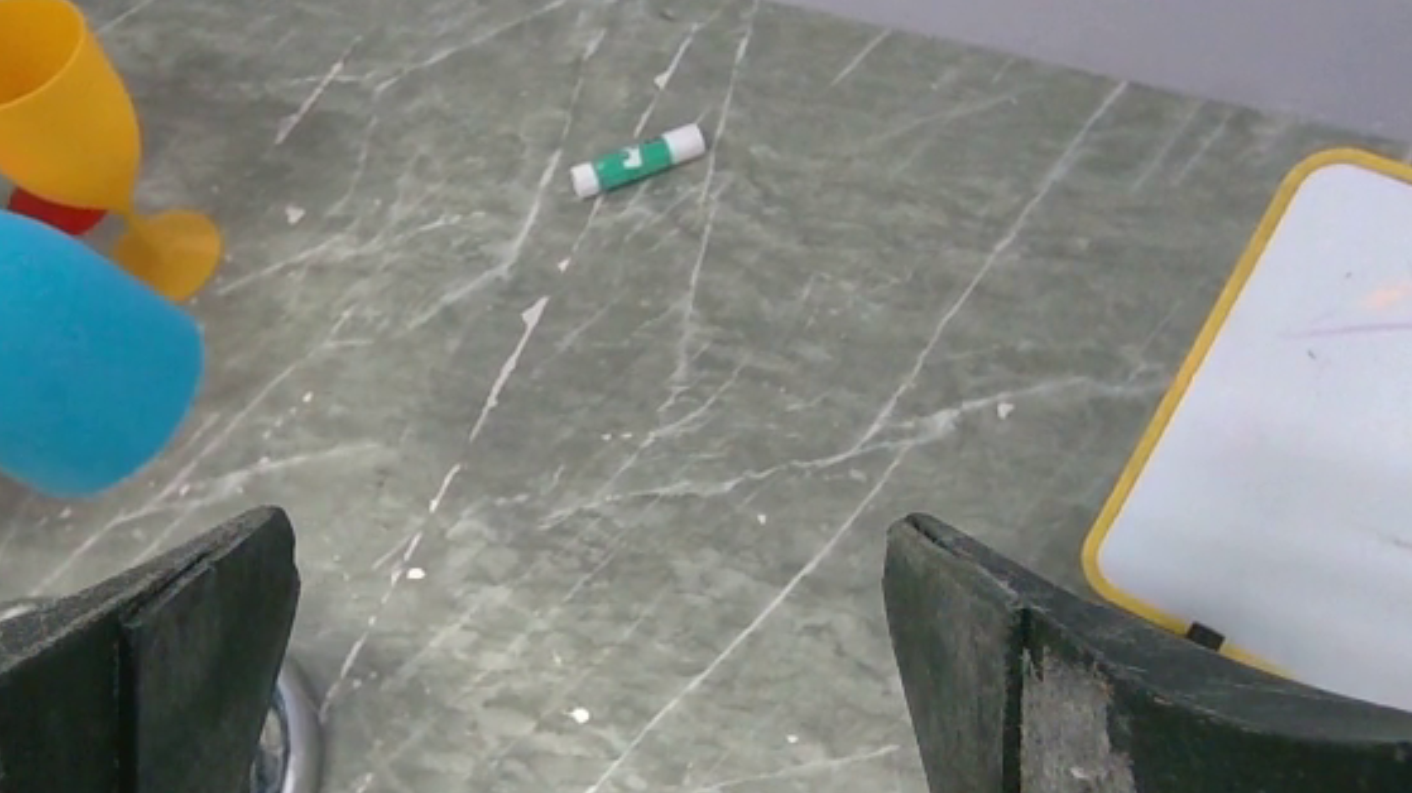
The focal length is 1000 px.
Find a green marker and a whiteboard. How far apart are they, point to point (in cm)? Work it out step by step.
Green marker: at (678, 145), depth ~ 60.1 cm
Whiteboard: at (1256, 524), depth ~ 41.7 cm
Offset across the image ~ 31.5 cm
Depth offset = 60.1 - 41.7 = 18.4 cm
Total distance = sqrt(offset across the image**2 + depth offset**2) = sqrt(31.5**2 + 18.4**2) = 36.5 cm
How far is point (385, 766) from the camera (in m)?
0.462
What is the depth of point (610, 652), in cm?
47.7
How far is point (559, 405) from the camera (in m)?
0.543
